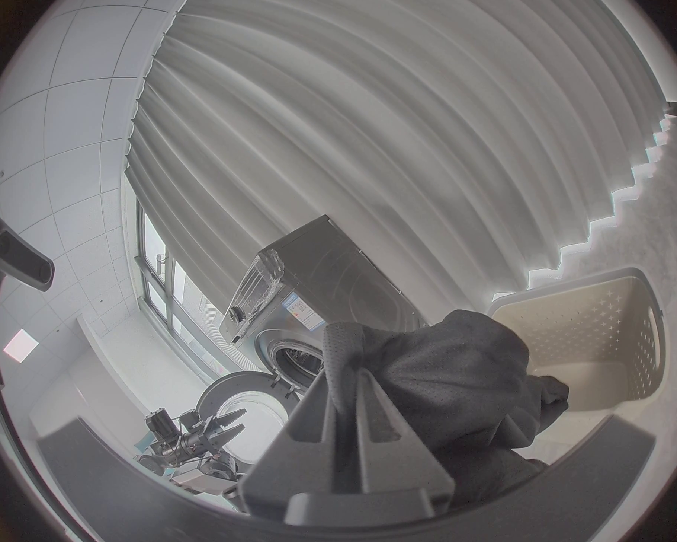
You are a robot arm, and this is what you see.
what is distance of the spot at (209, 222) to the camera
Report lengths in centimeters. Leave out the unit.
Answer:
104.7
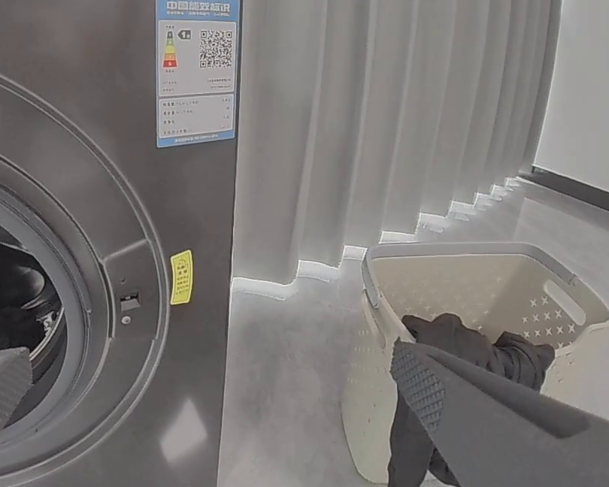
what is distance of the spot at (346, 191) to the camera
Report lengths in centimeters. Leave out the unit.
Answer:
107.9
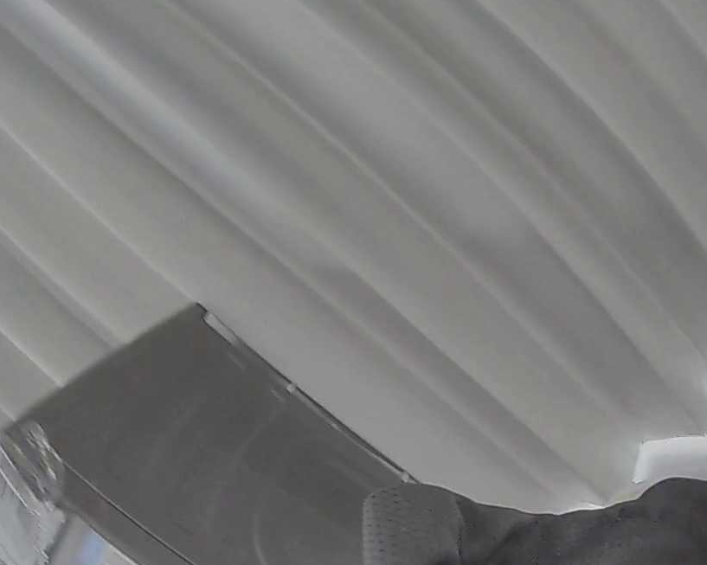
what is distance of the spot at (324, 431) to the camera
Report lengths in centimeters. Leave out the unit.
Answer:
68.1
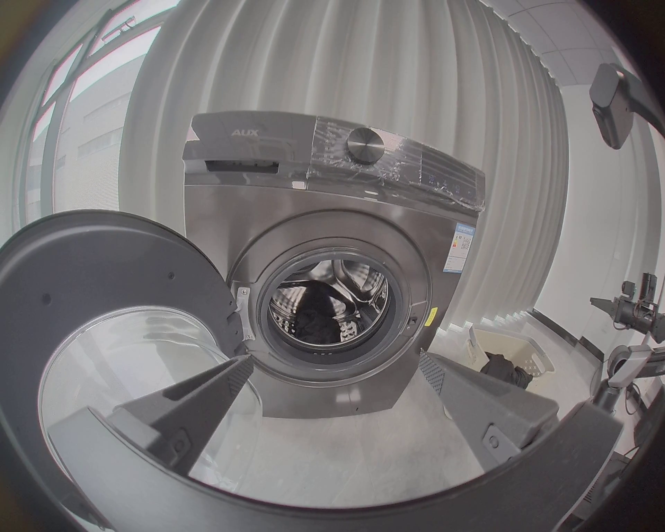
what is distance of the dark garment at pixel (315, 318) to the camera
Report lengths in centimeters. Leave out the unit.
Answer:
63.0
